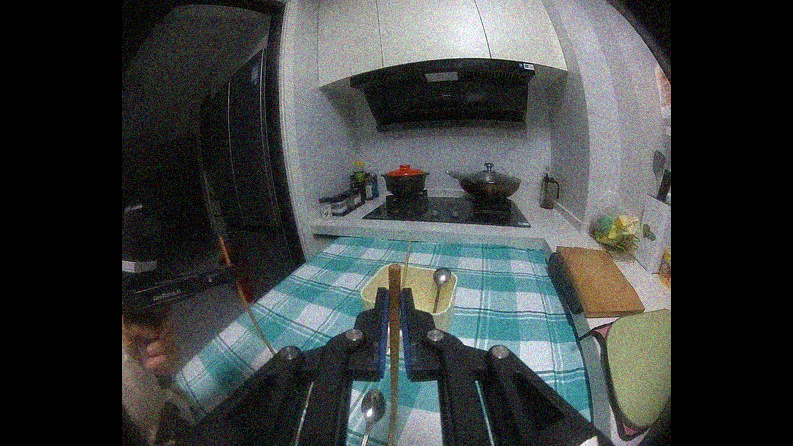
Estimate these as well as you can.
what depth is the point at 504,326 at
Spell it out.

Thirty-nine centimetres

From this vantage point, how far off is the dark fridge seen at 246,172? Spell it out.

Ninety-six centimetres

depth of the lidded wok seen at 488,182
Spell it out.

Seventy-eight centimetres

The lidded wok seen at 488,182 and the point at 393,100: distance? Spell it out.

Sixty-seven centimetres

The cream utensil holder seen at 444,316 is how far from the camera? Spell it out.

Thirty-one centimetres

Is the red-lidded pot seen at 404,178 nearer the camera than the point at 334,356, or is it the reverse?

The point at 334,356

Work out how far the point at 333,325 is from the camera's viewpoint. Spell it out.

Forty-five centimetres

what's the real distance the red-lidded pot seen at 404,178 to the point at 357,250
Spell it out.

Forty-two centimetres

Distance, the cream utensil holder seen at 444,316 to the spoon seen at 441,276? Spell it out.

Ten centimetres

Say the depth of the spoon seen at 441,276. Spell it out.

Thirty-nine centimetres

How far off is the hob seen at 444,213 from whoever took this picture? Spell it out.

Ninety-four centimetres

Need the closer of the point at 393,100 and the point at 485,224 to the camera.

The point at 485,224

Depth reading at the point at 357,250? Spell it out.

Eighty centimetres

